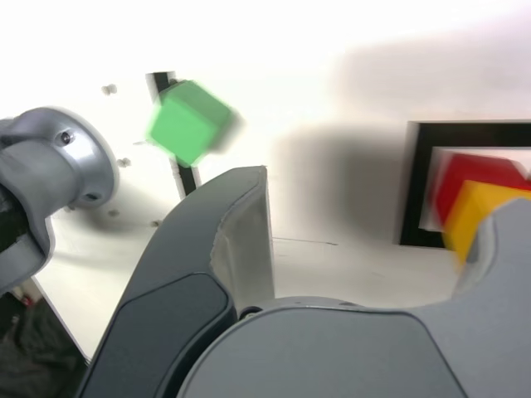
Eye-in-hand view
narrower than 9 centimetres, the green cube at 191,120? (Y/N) Y.
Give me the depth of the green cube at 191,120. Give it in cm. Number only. 21.2
